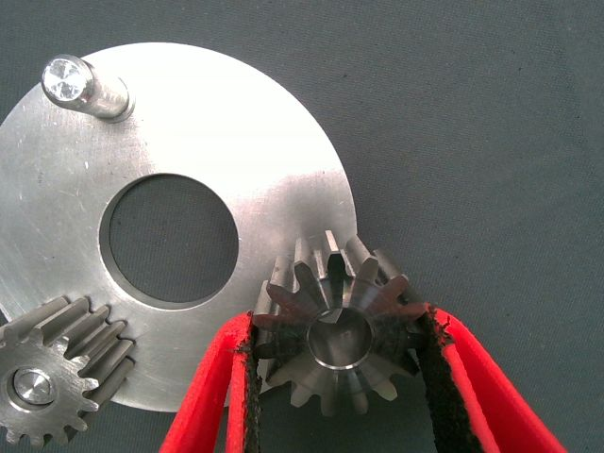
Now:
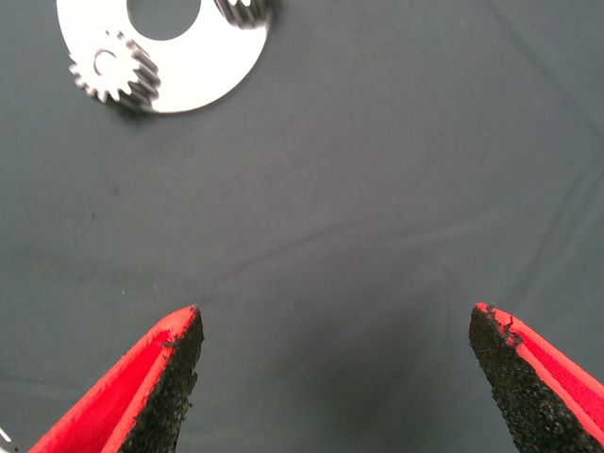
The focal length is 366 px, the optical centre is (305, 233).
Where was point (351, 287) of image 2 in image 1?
out of view
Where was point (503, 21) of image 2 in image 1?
out of view
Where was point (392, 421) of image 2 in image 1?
out of view
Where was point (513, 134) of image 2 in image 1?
out of view
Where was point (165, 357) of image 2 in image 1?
on the gripper
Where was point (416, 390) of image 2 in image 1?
out of view
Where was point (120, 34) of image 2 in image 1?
[95, 293]
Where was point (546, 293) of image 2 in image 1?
out of view
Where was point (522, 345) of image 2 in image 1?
on the gripper
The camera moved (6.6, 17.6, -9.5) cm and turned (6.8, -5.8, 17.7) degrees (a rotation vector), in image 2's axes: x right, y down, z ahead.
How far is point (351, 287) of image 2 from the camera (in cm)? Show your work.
Match in image 1: out of view, so can't triangulate
Estimated depth ≈ 24.1 cm
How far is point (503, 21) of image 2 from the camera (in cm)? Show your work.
Match in image 1: out of view, so can't triangulate
Estimated depth ≈ 23.0 cm
